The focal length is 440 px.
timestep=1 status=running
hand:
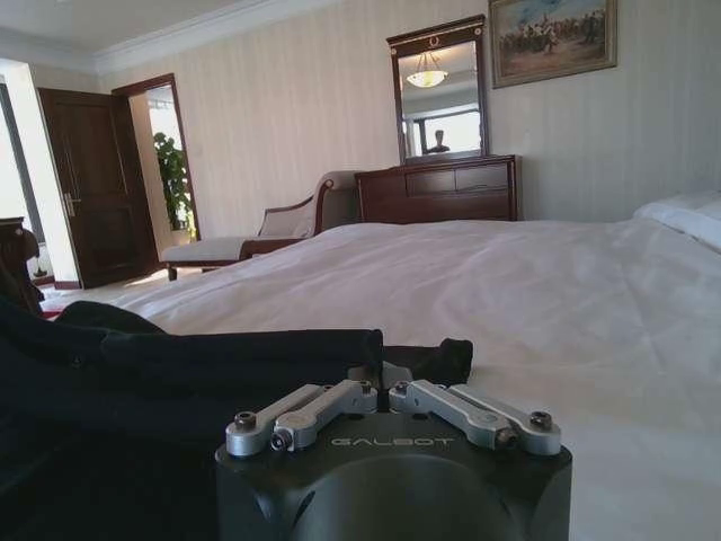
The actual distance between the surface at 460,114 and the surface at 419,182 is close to 2.3ft.
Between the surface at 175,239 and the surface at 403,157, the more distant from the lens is the surface at 175,239.
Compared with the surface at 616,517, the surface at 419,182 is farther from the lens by 9.6ft.
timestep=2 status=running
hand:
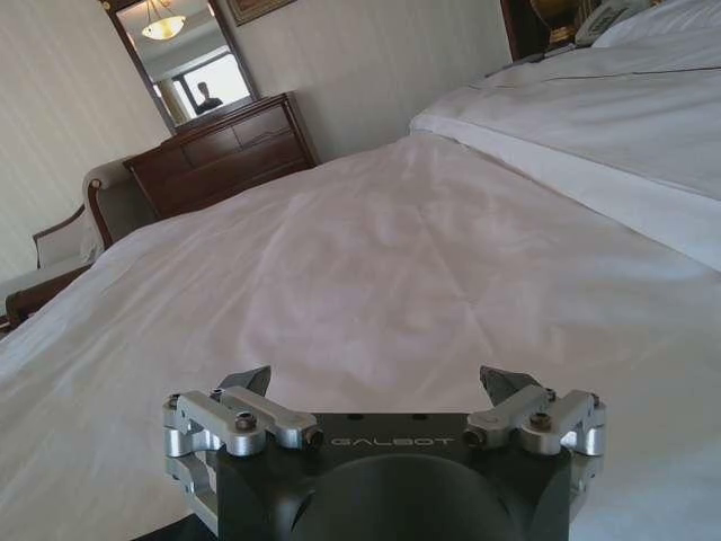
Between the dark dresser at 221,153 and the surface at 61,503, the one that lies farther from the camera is the dark dresser at 221,153.
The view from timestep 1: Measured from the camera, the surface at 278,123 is 13.4ft away.
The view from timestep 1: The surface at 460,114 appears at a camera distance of 11.0ft.
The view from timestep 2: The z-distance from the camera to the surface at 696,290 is 1.0ft.
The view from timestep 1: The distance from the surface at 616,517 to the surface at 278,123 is 13.9ft.
